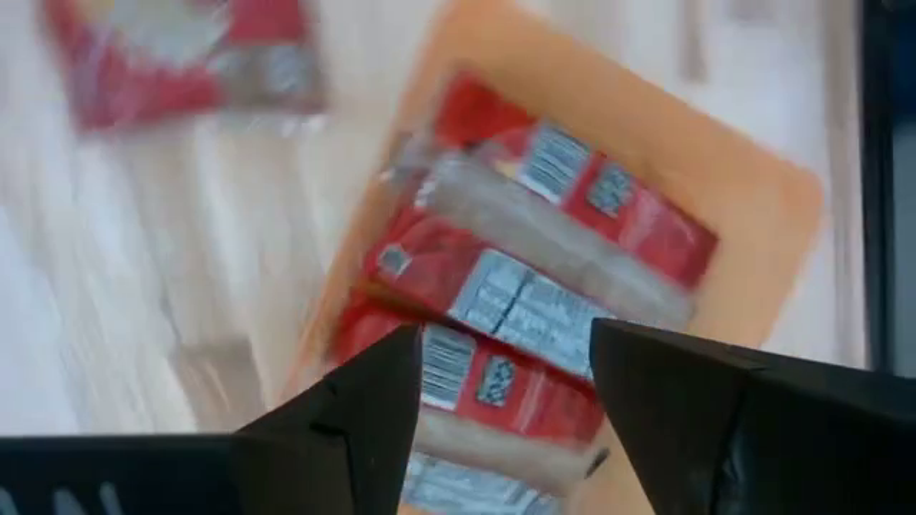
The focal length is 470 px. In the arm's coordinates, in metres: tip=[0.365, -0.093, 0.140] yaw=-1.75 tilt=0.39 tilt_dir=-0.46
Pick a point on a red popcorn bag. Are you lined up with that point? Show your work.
Red popcorn bag: at (163, 57)
Where the gripper would land: (460, 310)
Offset right in the image ≈ -0.131 m
Offset up in the image ≈ 0.113 m
Image right, in the arm's axes = (cos(yaw), sin(yaw)) = (cos(-1.75), sin(-1.75)) = (-0.178, -0.984)
Image up, in the arm's axes = (-sin(yaw), cos(yaw)) = (0.984, -0.178)
Move = offset right × image right + offset up × image up = -0.131 × (-0.178, -0.984) + 0.113 × (0.984, -0.178) = (0.135, 0.109) m
New position = tip + move = (0.365, -0.093) + (0.135, 0.109) = (0.500, 0.016) m
Distance to move = √(0.135² + 0.109²) = 0.174 m
Lined up (within 0.02 m)? 0.174 ≥ 0.02, so no
